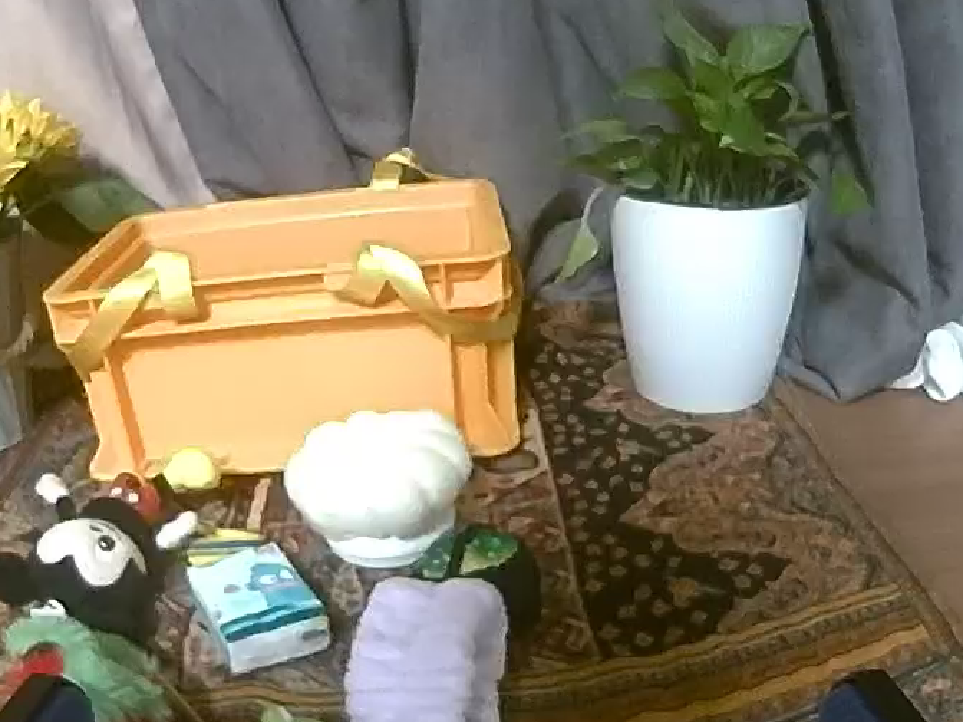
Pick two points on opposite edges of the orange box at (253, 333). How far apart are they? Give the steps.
Actual span ≈ 28.9 cm
Endpoints: (62, 350), (518, 311)
Span in pixels = √((518 − 62)² + (350 − 311)²) = 458 px
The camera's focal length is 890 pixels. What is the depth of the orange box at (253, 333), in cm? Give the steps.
Depth = focal length × actual span ÷ span in pixels = 890 × 28.9 ÷ 458 = 56.2 cm
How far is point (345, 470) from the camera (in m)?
0.48
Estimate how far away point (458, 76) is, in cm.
62.6
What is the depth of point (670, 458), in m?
0.57
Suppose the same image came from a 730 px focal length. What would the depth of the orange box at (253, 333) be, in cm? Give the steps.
Depth = focal length × actual span ÷ span in pixels = 730 × 28.9 ÷ 458 = 46.1 cm
